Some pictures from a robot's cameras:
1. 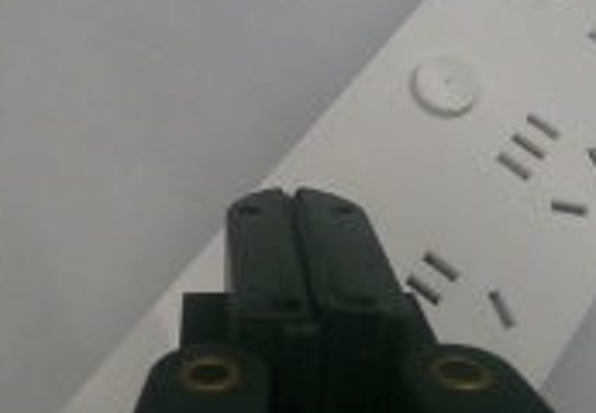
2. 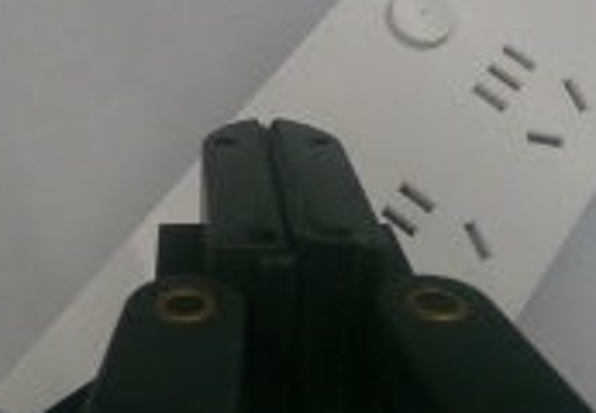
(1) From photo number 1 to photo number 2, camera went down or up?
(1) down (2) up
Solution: 1
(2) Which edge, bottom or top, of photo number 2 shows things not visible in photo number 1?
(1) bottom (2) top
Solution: 1
